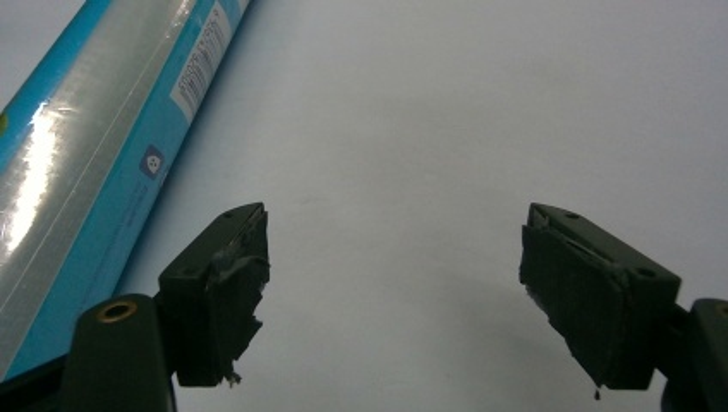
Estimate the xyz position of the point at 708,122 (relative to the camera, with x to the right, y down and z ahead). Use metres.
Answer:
(0.137, -0.033, 0.147)

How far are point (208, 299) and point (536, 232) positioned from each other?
73mm

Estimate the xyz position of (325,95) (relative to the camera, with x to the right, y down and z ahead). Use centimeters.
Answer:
(-1.9, -5.6, 19.0)

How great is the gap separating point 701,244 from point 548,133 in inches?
2.57

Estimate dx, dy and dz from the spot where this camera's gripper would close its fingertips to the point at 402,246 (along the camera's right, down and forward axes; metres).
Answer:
(0.007, 0.009, 0.034)

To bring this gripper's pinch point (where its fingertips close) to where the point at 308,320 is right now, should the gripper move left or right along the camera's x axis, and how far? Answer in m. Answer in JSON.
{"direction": "left", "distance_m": 0.030}

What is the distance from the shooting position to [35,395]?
2.24 inches

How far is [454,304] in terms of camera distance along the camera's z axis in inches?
5.29

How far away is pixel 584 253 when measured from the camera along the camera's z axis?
74mm

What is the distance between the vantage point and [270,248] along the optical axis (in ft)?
0.511

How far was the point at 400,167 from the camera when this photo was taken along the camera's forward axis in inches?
6.40

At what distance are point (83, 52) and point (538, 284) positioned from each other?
0.177 m

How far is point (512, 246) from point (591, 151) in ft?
0.175

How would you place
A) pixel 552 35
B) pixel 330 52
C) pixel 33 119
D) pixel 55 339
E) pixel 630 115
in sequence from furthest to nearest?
pixel 330 52 > pixel 552 35 > pixel 630 115 > pixel 33 119 > pixel 55 339

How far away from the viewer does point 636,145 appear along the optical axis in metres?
0.148

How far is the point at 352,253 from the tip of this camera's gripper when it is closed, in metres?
0.041

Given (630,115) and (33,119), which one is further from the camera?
(630,115)

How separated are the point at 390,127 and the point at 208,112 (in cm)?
10.0

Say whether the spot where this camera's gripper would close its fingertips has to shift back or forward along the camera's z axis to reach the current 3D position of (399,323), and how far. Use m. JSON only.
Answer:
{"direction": "forward", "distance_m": 0.022}

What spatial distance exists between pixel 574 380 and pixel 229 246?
113 mm

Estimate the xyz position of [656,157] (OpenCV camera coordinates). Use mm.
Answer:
(114, -19, 144)

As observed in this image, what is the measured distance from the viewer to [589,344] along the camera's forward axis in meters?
0.072

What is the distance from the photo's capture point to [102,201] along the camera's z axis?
13.1 centimetres

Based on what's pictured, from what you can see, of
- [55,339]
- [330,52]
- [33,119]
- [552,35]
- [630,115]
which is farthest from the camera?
[330,52]

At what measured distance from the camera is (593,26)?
0.180 metres

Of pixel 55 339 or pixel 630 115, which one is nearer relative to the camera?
pixel 55 339

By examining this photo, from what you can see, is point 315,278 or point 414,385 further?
point 315,278
